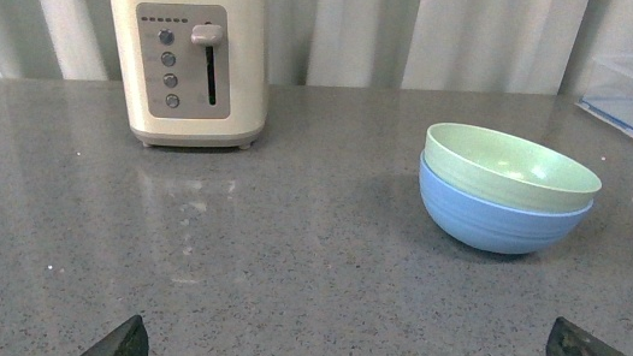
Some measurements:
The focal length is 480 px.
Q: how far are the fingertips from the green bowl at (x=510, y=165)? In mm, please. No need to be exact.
390
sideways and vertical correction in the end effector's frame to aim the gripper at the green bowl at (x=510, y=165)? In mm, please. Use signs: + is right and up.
(185, -95)
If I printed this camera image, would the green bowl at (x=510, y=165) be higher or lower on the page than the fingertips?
higher
